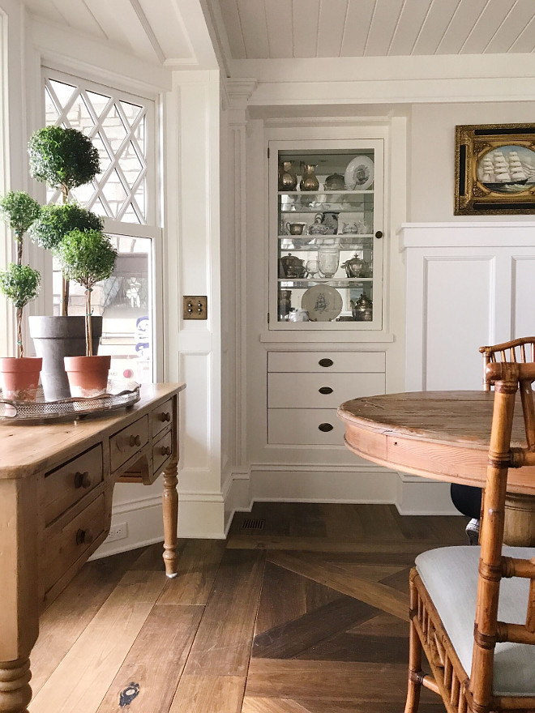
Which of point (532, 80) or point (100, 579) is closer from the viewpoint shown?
point (100, 579)

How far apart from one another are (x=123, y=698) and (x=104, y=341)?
4.98 feet

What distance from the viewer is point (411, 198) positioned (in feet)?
9.93

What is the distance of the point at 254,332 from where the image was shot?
3.25 m

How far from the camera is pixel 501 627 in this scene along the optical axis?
0.80 meters

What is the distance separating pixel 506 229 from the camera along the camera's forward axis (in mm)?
2943

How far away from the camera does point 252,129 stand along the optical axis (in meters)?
3.19

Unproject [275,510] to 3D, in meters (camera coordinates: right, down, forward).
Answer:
(0.05, 0.94, 3.08)

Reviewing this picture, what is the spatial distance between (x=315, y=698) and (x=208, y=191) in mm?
2206

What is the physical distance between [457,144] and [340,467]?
6.83 ft

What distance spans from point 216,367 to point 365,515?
1.27 metres

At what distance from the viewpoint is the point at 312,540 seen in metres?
2.61

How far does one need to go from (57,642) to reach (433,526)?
1.97 meters

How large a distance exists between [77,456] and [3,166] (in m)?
1.42

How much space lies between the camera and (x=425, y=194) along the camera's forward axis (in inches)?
119

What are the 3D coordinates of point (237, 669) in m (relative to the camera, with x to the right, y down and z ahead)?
(-0.10, 0.98, 1.59)

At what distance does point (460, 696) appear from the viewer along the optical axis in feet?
2.89

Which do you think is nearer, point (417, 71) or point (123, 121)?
point (123, 121)

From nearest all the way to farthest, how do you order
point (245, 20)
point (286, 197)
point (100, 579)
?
point (100, 579) < point (245, 20) < point (286, 197)

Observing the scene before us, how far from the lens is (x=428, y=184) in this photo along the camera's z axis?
9.90 ft

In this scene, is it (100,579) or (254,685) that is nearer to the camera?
(254,685)

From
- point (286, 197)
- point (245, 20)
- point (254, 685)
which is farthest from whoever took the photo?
point (286, 197)

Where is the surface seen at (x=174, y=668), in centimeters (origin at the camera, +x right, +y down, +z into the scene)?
(-29, 98, 159)
